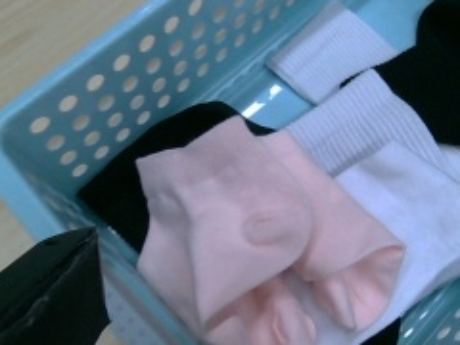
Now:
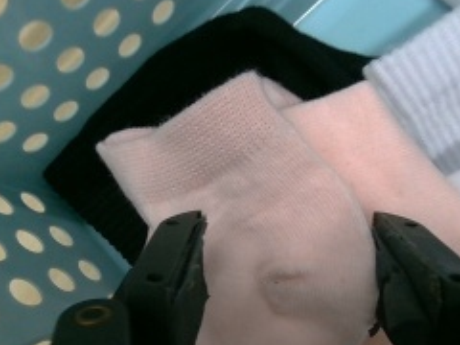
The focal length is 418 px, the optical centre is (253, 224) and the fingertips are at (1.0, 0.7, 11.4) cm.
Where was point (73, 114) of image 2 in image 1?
[104, 155]
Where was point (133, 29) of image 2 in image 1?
[148, 108]
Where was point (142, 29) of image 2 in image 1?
[152, 109]
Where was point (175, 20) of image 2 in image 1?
[168, 107]
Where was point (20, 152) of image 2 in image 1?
[70, 175]
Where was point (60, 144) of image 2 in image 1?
[91, 175]
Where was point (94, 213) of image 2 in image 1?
[113, 216]
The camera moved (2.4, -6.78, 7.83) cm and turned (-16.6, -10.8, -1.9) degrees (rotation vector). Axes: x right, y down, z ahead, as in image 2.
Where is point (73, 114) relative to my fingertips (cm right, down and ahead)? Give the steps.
Same point in image 1: (104, 155)
Lens distortion: small
With the camera's turn undone = (104, 155) rotated by (16.6, 10.8, 1.9) degrees = (183, 23)
Shift in x = 183 - 73 = 110 px
Pixels from centre = 183 - 253 = -70 px
Depth = (focal length × move right - pixels from centre × move ahead) / shift = (418 × 2.4 - (-70) × 7.83) / 110 = (1003.2 - (-548.1)) / 110 = 1551.3 / 110 = 14.1 cm
Right of the camera = (x - centre x) × depth / focal length = (73 - 253) × 14.1 / 418 = -6.1 cm
Down from the camera = (y - centre y) × depth / focal length = (114 - 224) × 14.1 / 418 = -3.7 cm
Offset = (right, down, depth) - fingertips = (-6.1, -3.7, 14.1) - (1.0, 0.7, 11.4) = (-7.1, -4.4, 2.7) cm
Would the fingertips close on that exact spot? no
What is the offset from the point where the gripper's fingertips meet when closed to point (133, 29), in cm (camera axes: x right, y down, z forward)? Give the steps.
Same point in image 1: (148, 108)
Lens distortion: small
With the camera's turn undone = (148, 108) rotated by (16.6, 10.8, 1.9) degrees = (227, -35)
Shift in x = 227 - 133 = 94 px
Pixels from centre = 227 - 253 = -26 px
Depth = (focal length × move right - pixels from centre × move ahead) / shift = (418 × 2.4 - (-26) × 7.83) / 94 = (1003.2 - (-203.58)) / 94 = 1206.78 / 94 = 12.8 cm
Right of the camera = (x - centre x) × depth / focal length = (133 - 253) × 12.8 / 418 = -3.7 cm
Down from the camera = (y - centre y) × depth / focal length = (29 - 224) × 12.8 / 418 = -6.0 cm
Offset = (right, down, depth) - fingertips = (-3.7, -6.0, 12.8) - (1.0, 0.7, 11.4) = (-4.7, -6.7, 1.4) cm
Would the fingertips close on that exact spot? no
